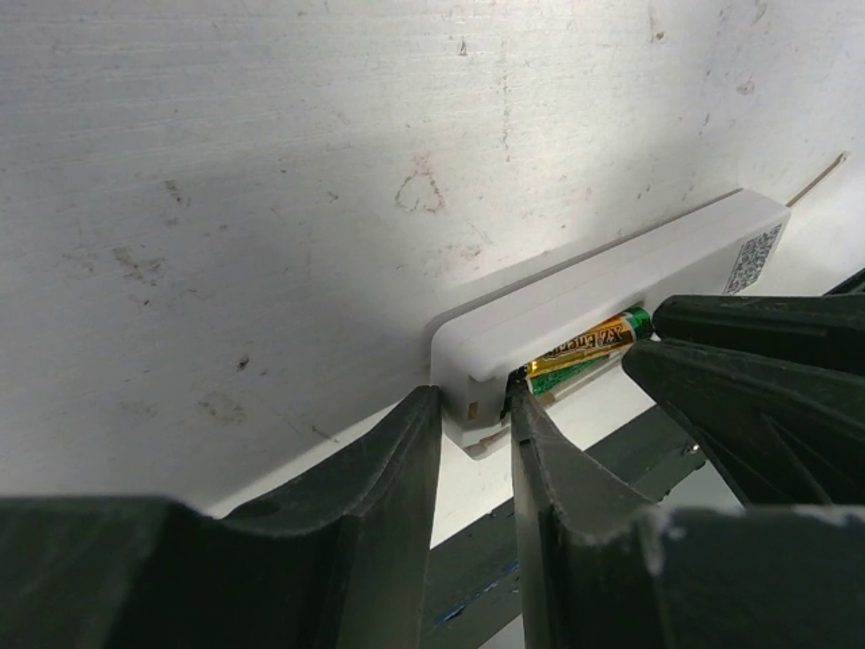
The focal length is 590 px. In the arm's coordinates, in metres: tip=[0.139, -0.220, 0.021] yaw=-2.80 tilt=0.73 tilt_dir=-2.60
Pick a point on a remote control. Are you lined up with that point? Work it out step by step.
Remote control: at (576, 291)
Going straight down, the gripper lands at: (475, 398)
Gap right in the image ≈ 0.036 m
Gap up in the image ≈ 0.015 m
Image right, in the arm's axes = (cos(yaw), sin(yaw)) = (cos(-2.80), sin(-2.80)) = (-0.942, -0.335)
Image up, in the arm's axes = (-sin(yaw), cos(yaw)) = (0.335, -0.942)
Move = gap right * image right + gap up * image up = 0.036 * (-0.942, -0.335) + 0.015 * (0.335, -0.942) = (-0.029, -0.026) m
Goal = tip + move = (0.139, -0.220) + (-0.029, -0.026) = (0.110, -0.246) m
Distance to move = sqrt((-0.029)^2 + (-0.026)^2) = 0.039 m
Lined up (within 0.02 m)? 0.039 >= 0.02, so no
